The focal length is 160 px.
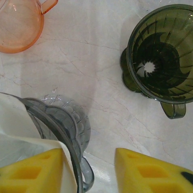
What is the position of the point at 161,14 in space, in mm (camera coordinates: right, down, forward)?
(71, -89, 176)

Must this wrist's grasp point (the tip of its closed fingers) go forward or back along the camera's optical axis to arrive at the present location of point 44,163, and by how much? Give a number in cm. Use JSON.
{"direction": "back", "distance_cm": 2.2}

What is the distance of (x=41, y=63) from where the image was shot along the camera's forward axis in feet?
0.819

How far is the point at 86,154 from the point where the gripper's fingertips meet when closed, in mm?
172

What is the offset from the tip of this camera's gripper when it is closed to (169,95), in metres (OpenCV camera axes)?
(0.089, -0.036, 0.094)

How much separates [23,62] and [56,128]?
20.2 centimetres

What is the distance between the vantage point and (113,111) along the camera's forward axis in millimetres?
254

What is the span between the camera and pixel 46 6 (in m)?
0.217

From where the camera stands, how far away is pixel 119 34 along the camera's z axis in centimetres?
25.3

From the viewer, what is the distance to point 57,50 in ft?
0.821

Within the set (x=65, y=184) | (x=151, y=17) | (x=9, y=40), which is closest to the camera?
(x=65, y=184)

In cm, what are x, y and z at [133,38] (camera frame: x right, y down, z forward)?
(4.0, -6.2, 17.2)

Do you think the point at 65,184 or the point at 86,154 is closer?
the point at 65,184

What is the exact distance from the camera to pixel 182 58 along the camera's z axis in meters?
0.216

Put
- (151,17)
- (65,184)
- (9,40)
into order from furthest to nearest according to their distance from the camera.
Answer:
1. (9,40)
2. (151,17)
3. (65,184)

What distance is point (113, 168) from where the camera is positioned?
256mm

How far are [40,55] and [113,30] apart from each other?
0.123 meters

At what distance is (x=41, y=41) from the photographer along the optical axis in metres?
0.249

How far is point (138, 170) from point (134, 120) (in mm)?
193

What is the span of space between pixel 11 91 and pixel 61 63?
0.095 meters

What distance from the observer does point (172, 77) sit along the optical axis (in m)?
0.222

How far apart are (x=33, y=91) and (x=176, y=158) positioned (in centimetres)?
25.4

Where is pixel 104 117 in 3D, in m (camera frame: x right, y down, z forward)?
(0.012, 0.033, 0.254)

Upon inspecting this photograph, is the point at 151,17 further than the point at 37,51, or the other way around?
the point at 37,51

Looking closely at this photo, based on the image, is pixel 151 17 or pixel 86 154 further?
pixel 86 154

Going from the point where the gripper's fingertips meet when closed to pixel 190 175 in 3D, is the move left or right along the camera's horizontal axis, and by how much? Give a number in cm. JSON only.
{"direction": "right", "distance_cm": 4.1}

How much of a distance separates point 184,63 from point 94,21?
0.477 ft
